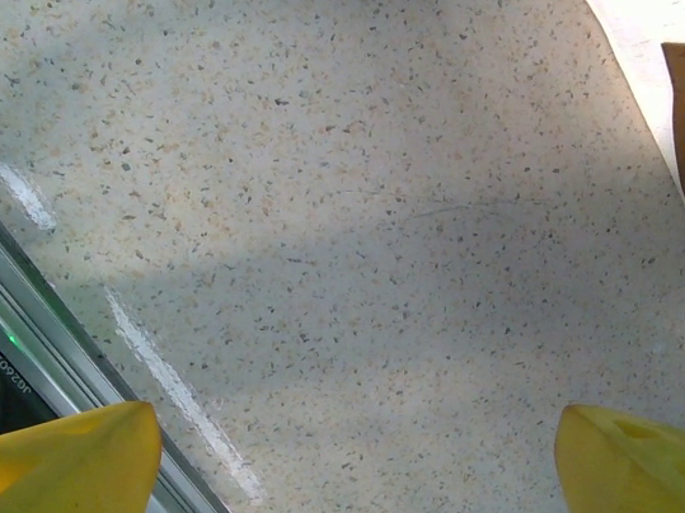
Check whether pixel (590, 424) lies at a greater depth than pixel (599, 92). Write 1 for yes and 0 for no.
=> 0
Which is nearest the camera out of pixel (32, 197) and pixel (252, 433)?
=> pixel (32, 197)
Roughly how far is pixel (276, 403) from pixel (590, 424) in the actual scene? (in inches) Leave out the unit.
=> 8.3
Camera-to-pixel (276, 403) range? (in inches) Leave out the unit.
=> 10.7
